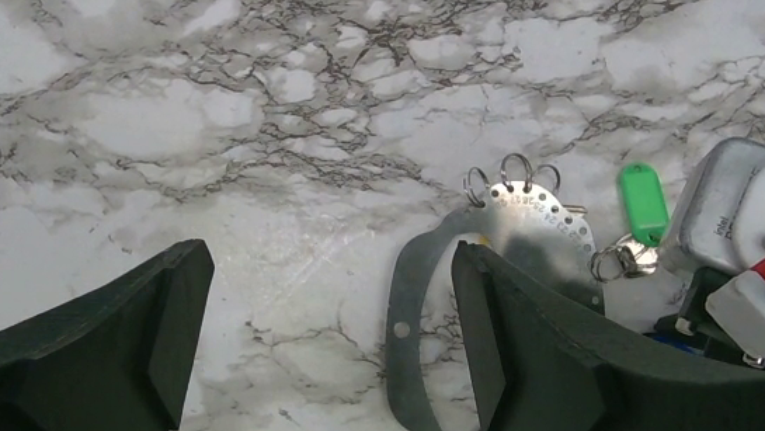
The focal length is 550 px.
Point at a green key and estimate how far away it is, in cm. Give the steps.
Pixel: (639, 183)
Endpoints: (635, 163), (655, 245)
Size in the image = √((655 - 635)² + (245 - 163)²) = 84 px
True size ≈ 4.8 cm
Depth = focal length × true size / size in the image = 550 × 4.8 / 84 = 31.4 cm
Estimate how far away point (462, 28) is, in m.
0.34
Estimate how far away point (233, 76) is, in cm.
34.5
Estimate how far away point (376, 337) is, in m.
0.31
